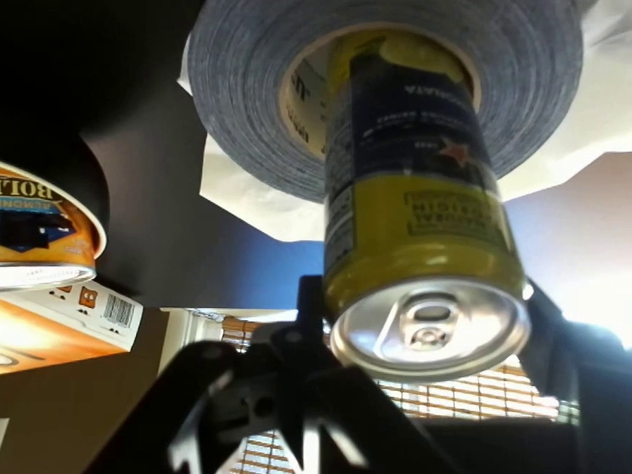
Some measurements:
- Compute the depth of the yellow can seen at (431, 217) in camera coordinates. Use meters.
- about 0.136 m
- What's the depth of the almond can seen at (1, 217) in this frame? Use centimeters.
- about 24.6 cm
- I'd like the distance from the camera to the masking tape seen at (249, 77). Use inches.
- about 8.2 in
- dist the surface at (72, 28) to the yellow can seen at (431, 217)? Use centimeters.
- about 20.4 cm
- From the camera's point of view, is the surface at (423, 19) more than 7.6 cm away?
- yes
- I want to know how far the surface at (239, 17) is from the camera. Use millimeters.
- about 184 mm
